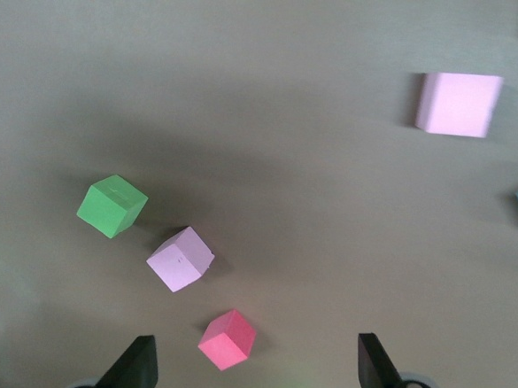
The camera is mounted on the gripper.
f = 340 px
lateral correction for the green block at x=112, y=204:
left
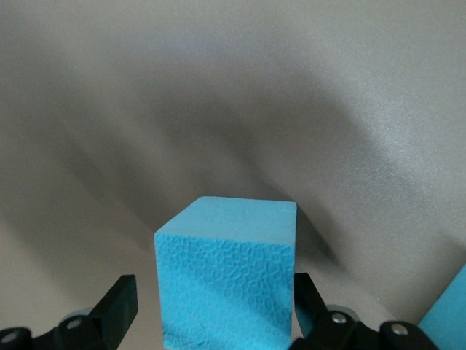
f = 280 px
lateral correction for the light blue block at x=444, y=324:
right
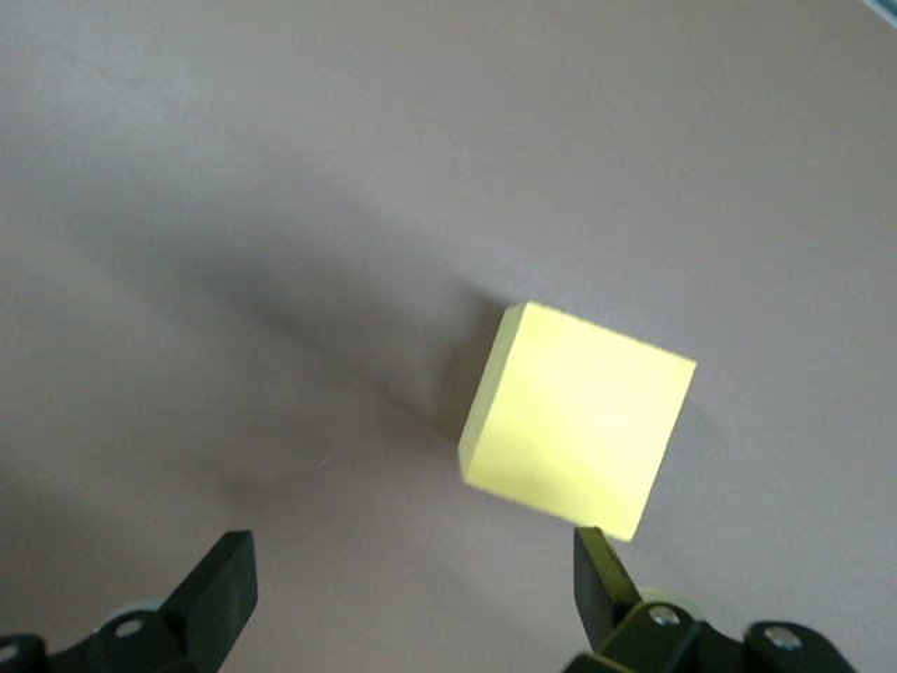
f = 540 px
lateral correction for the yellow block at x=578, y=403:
right
